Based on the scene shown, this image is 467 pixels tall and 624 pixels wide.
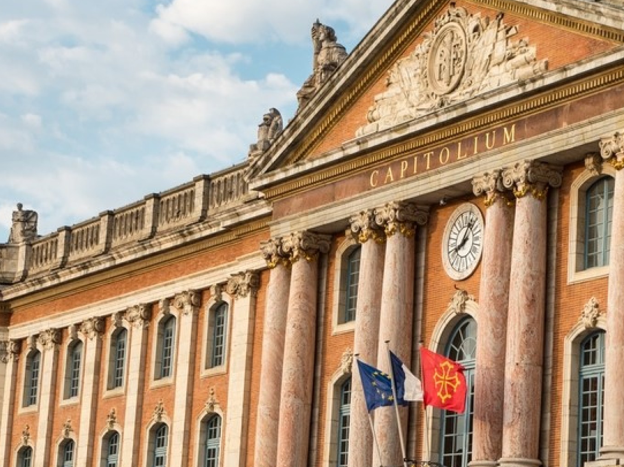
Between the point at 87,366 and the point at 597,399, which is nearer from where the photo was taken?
the point at 597,399

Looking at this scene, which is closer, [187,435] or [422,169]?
[422,169]

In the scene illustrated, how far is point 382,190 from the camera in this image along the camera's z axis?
36.2 meters

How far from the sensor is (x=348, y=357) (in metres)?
37.1

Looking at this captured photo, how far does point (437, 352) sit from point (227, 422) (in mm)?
8805

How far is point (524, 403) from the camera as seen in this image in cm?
3133

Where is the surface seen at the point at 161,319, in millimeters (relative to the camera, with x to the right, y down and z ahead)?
(-3833, 2207, 46192)

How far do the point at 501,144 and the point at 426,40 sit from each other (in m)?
3.36

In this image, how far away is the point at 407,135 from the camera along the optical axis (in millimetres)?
35263

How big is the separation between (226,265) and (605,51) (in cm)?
1524

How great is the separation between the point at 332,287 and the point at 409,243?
312cm

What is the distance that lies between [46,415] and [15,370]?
2972mm

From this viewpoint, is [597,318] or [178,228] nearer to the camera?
[597,318]

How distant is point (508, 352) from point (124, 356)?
1793cm

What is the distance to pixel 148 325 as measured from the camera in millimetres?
46751

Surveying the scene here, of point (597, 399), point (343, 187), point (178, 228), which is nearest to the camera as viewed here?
point (597, 399)

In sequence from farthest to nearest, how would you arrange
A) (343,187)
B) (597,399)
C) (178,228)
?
1. (178,228)
2. (343,187)
3. (597,399)

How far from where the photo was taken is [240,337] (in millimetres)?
42313

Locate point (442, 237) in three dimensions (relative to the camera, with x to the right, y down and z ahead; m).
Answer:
(2.53, 0.08, 35.25)

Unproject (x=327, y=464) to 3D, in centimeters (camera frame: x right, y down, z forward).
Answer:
(32, 475, 3720)

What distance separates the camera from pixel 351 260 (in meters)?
38.2

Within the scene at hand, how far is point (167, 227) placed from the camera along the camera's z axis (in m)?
46.7

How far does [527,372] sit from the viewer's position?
31.4 metres
